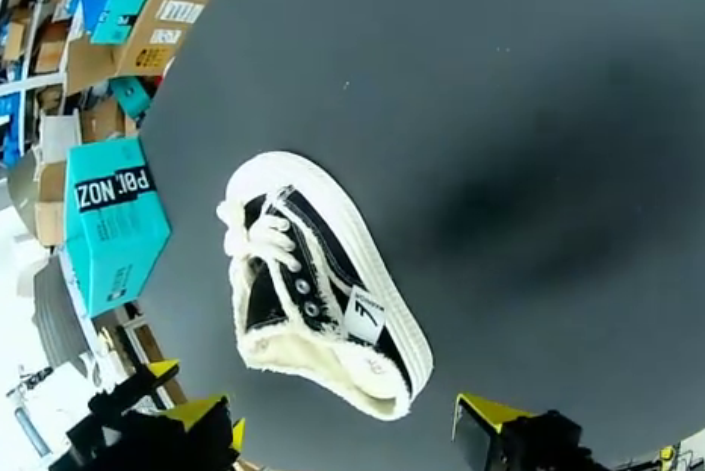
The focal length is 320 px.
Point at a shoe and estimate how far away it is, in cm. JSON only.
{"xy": [321, 291], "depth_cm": 23.0}
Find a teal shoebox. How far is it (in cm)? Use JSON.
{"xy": [117, 237], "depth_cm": 39.7}
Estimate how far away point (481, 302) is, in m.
0.227
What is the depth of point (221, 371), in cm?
52.0
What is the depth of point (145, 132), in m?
0.457
